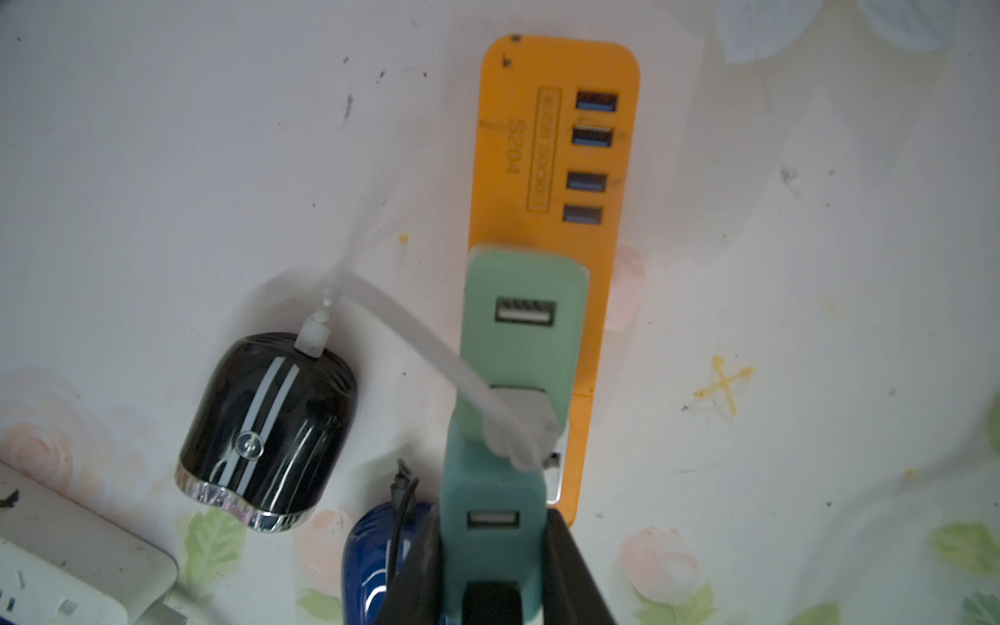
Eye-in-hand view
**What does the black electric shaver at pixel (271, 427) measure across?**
approximately 6 cm

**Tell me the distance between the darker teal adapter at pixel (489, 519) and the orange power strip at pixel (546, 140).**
approximately 10 cm

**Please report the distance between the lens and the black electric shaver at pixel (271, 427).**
approximately 14 cm

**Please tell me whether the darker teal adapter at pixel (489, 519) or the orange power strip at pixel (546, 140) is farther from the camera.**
the orange power strip

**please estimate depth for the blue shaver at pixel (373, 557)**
approximately 15 cm

